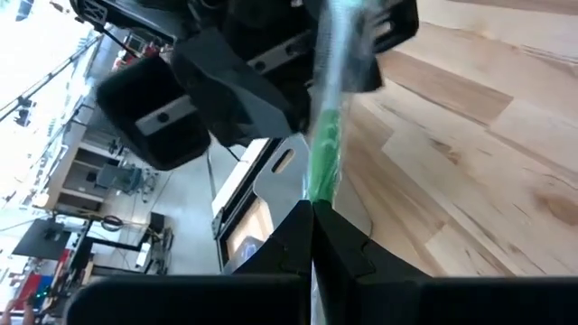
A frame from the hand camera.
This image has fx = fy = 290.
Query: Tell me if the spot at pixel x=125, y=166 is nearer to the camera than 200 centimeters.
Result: no
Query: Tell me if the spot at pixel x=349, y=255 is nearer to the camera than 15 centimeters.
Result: yes
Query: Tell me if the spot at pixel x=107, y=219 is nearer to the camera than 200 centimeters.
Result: no
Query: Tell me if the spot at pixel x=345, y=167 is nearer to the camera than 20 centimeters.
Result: no
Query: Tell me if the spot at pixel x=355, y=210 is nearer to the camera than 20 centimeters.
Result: no
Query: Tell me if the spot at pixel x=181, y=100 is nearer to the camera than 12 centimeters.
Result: no
